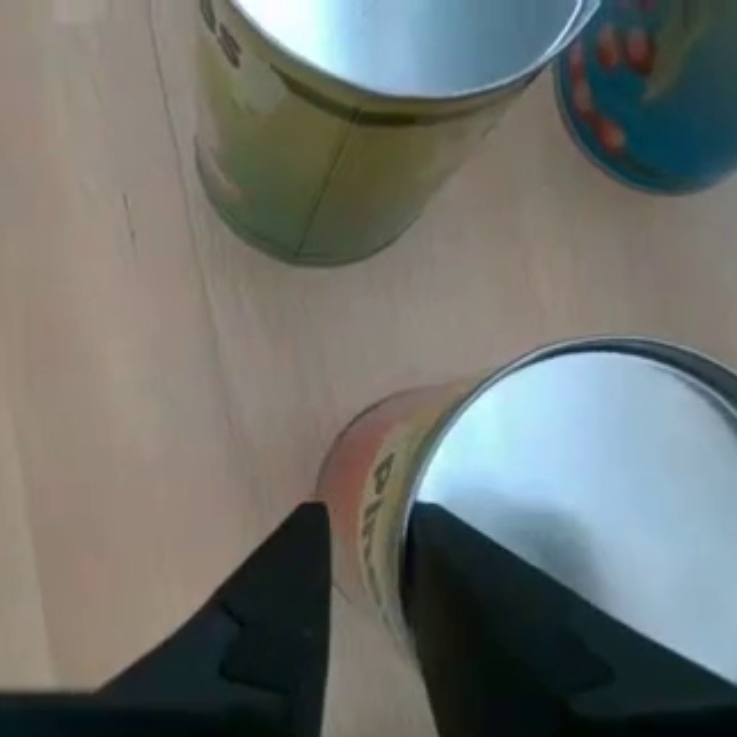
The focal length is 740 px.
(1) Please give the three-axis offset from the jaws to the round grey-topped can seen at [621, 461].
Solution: 4.1 cm right, 0.7 cm up, 1.0 cm forward
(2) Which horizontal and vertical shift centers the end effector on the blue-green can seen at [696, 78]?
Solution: 8.4 cm right, 6.8 cm up
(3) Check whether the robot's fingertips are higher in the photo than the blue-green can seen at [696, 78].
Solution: no
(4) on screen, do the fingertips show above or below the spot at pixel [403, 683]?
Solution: above
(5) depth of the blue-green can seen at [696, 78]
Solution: approx. 17.2 cm
